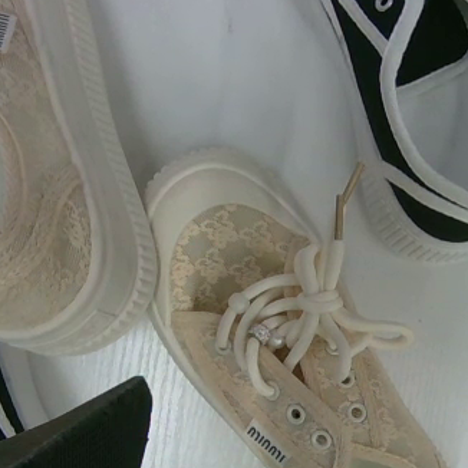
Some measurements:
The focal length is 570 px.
In the frame, the black-trimmed shoe at column 435, row 99 relative to the beige shoe at column 250, row 293 is on the right.
In image terms, the vertical direction the beige shoe at column 250, row 293 must move to reach the black-trimmed shoe at column 435, row 99 is up.
